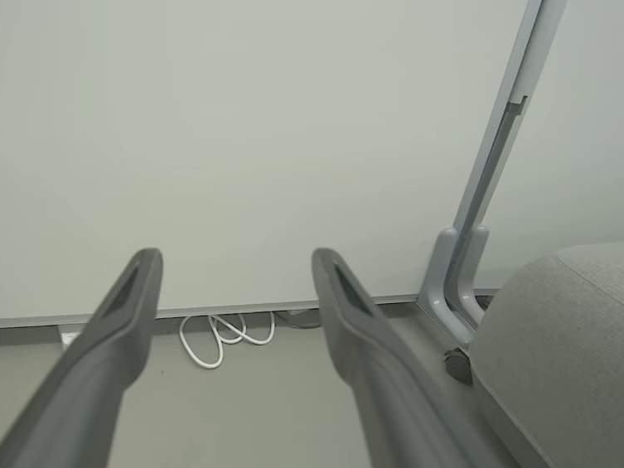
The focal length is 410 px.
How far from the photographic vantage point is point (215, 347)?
0.785 metres

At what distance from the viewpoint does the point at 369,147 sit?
0.712m

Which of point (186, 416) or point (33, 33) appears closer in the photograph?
point (33, 33)

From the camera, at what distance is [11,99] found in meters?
0.494

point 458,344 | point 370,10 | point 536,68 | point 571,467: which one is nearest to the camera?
point 571,467

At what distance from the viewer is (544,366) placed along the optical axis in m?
0.559

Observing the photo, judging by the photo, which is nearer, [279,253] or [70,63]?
[70,63]

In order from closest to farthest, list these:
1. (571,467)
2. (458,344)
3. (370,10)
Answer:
(571,467) → (370,10) → (458,344)

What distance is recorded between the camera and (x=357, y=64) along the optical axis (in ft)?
2.085

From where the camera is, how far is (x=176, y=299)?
0.734 metres

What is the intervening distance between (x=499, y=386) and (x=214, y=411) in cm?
44.0

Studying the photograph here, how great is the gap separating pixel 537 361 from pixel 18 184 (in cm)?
77.0

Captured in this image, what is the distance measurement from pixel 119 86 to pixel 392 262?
603mm

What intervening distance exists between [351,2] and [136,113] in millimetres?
349

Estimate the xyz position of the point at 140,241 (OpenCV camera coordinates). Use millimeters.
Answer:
(-290, 13, 656)

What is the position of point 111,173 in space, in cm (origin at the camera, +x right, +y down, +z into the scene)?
(-30.8, -9.4, 58.7)

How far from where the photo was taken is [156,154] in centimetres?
59.7

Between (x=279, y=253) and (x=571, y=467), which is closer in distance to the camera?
(x=571, y=467)

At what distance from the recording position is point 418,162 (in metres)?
0.761

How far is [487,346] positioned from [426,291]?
0.265m

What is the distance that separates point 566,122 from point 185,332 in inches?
33.38

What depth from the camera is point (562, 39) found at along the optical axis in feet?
2.422

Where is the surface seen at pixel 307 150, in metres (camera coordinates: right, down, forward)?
(-0.010, -0.139, 0.676)
